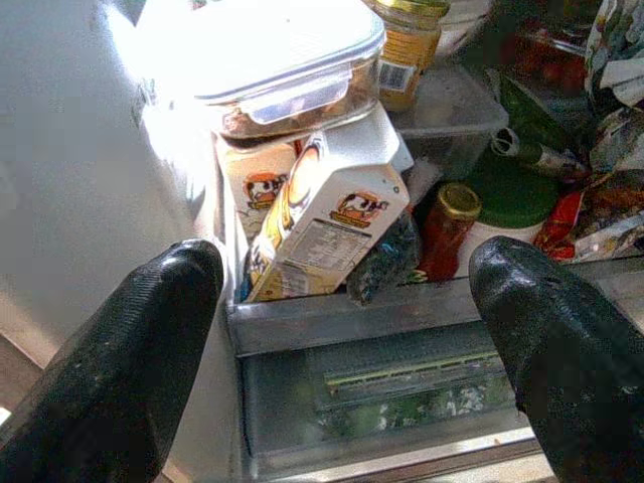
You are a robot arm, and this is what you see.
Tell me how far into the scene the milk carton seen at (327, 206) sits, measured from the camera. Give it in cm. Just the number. 29.7
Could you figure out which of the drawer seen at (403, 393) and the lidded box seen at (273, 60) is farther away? drawer
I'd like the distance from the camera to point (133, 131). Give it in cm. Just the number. 19.1
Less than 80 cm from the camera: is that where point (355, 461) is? yes
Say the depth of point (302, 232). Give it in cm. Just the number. 31.6
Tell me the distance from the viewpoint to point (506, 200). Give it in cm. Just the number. 36.7
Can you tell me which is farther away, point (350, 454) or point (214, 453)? point (350, 454)
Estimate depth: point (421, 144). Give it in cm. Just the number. 34.4
